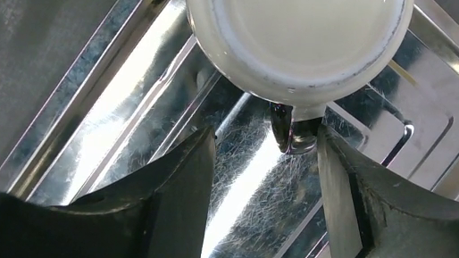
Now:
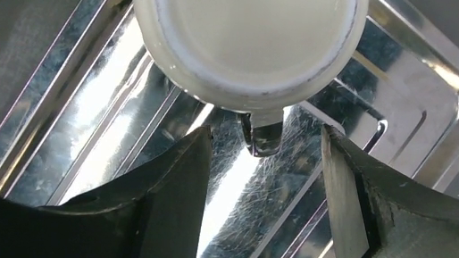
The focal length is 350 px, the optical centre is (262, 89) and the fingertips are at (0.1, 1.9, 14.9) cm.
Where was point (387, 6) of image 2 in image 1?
[418, 10]
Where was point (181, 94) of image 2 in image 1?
[213, 90]
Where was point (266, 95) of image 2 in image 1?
[312, 88]
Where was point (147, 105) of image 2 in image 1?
[179, 101]
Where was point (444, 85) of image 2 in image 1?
out of view
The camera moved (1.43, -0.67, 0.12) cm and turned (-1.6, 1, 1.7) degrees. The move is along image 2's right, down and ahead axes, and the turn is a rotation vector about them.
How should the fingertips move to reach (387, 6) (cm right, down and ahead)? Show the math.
In image 1: (418, 10)
Lens distortion: small
Corrected for the turn = (418, 10) rotated by (1.6, -1, -1.7) degrees = (409, -4)
Shift in x = 409 - 387 = 22 px
Pixels from centre = 409 - 262 = 147 px
Depth = (focal length * move right - pixels from centre * move ahead) / shift = (350 * 1.43 - 147 * 0.12) / 22 = (500.5 - 17.64) / 22 = 482.86 / 22 = 21.9 cm
Right of the camera = (x - centre x) * depth / focal length = (387 - 262) * 21.9 / 350 = 7.8 cm
Down from the camera = (y - centre y) * depth / focal length = (6 - 89) * 21.9 / 350 = -5.2 cm
Offset = (right, down, depth) - fingertips = (7.8, -5.2, 21.9) - (0.1, 1.9, 14.9) = (7.7, -7.1, 7.0) cm
Would closing now pinch that exact spot? no
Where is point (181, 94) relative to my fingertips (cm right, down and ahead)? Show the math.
In image 1: (213, 90)
Lens distortion: small
Corrected for the turn = (213, 90) rotated by (1.6, -1, -1.7) degrees = (207, 82)
Shift in x = 207 - 181 = 26 px
Pixels from centre = 207 - 262 = -55 px
Depth = (focal length * move right - pixels from centre * move ahead) / shift = (350 * 1.43 - (-55) * 0.12) / 26 = (500.5 - (-6.6)) / 26 = 507.1 / 26 = 19.5 cm
Right of the camera = (x - centre x) * depth / focal length = (181 - 262) * 19.5 / 350 = -4.5 cm
Down from the camera = (y - centre y) * depth / focal length = (94 - 89) * 19.5 / 350 = 0.3 cm
Offset = (right, down, depth) - fingertips = (-4.5, 0.3, 19.5) - (0.1, 1.9, 14.9) = (-4.6, -1.6, 4.6) cm
Would closing now pinch that exact spot? no
